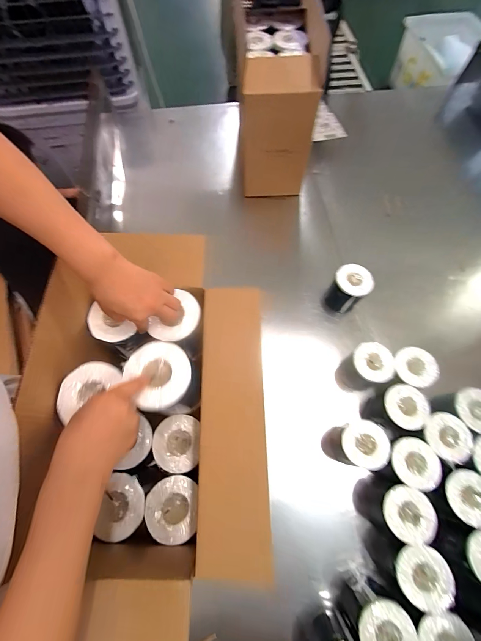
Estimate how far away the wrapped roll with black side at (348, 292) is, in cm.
79.6
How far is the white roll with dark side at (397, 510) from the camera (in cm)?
61.6
